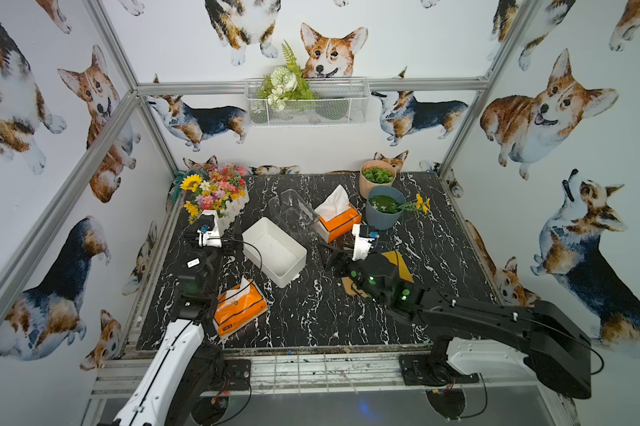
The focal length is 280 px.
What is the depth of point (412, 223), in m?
1.08
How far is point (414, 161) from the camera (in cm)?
124.4
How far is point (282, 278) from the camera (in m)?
0.85
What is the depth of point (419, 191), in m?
1.19
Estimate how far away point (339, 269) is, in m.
0.68
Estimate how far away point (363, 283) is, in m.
0.65
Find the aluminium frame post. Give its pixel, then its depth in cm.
(458, 148), 113.9 cm
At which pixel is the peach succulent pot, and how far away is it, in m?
(372, 174), 1.068 m
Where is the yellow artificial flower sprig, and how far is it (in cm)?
(420, 204), 93.4 cm
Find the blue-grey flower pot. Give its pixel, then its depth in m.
(385, 205), 1.037 m
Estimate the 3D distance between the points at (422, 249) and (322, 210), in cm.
38.6
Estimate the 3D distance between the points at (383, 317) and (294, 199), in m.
0.50
